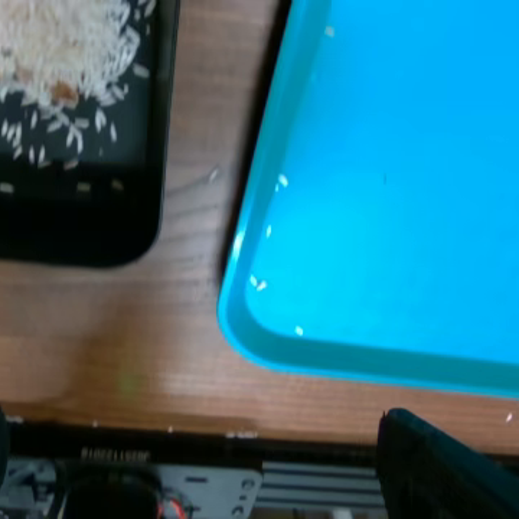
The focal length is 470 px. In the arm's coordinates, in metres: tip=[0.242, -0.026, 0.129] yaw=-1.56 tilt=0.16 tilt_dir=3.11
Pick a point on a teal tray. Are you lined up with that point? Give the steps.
Teal tray: at (441, 261)
Where the gripper would land: (195, 157)
Gap right in the image ≈ 0.126 m
Gap up in the image ≈ -0.054 m
Image right, in the arm's axes = (cos(yaw), sin(yaw)) = (cos(-1.56), sin(-1.56)) = (0.011, -1.000)
Image up, in the arm's axes = (-sin(yaw), cos(yaw)) = (1.000, 0.011)
Move = gap right * image right + gap up * image up = 0.126 * (0.011, -1.000) + (-0.054) * (1.000, 0.011) = (-0.053, -0.127) m
Goal = tip + move = (0.242, -0.026) + (-0.053, -0.127) = (0.189, -0.153) m
Distance to move = sqrt((-0.053)^2 + (-0.127)^2) = 0.138 m
Lined up (within 0.02 m)? 0.138 >= 0.02, so no
